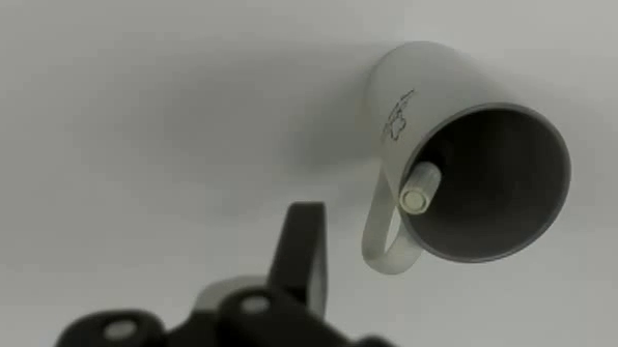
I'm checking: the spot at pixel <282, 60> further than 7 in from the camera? yes
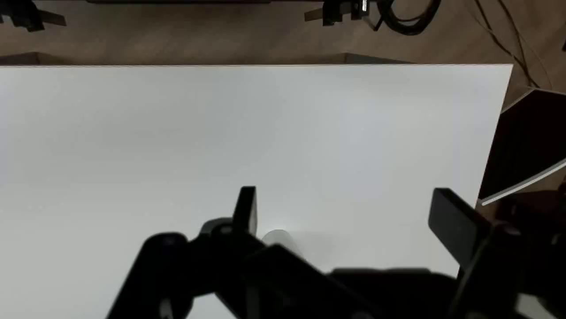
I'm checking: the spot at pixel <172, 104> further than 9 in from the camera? yes
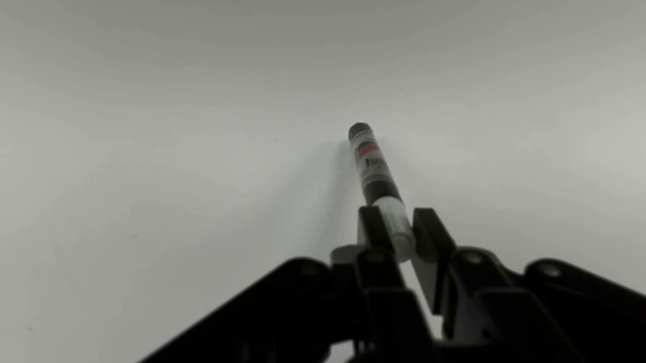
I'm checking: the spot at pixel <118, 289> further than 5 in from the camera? yes
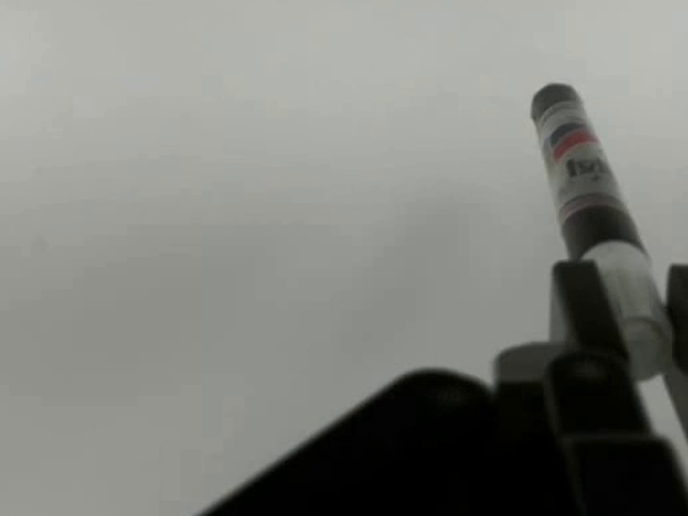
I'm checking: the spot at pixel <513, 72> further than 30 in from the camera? no
